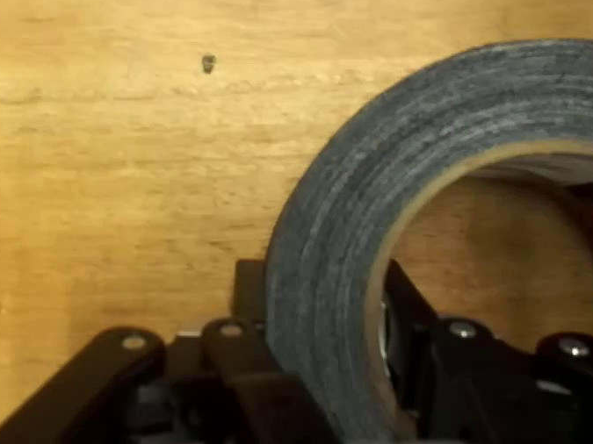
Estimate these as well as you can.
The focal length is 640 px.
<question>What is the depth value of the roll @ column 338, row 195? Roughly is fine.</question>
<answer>Approximately 141 mm</answer>
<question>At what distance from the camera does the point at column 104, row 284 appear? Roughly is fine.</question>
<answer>Approximately 194 mm</answer>
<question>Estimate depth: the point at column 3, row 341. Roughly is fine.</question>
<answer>Approximately 191 mm</answer>
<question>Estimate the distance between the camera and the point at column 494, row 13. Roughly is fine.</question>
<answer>Approximately 203 mm</answer>
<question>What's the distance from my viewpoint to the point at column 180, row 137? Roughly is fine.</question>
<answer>Approximately 197 mm</answer>
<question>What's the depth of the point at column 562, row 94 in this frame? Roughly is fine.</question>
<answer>Approximately 144 mm</answer>
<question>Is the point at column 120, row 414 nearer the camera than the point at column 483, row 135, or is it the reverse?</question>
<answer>The point at column 120, row 414</answer>
